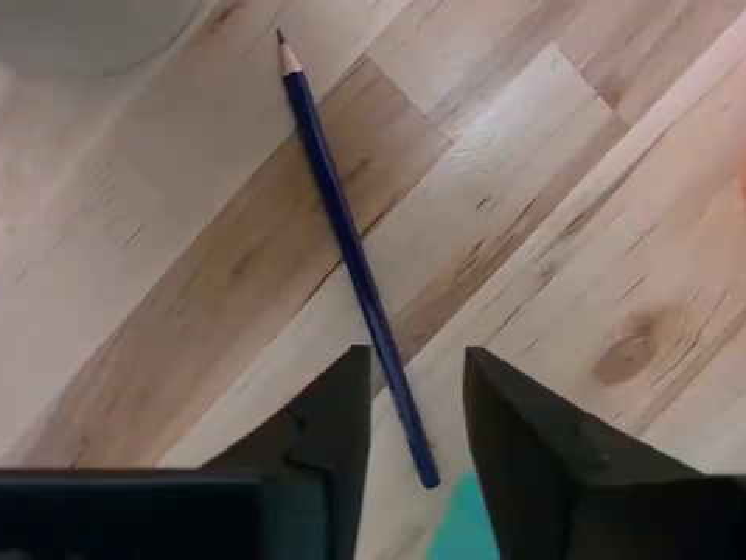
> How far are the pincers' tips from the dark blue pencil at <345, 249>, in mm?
Approximately 79 millimetres.
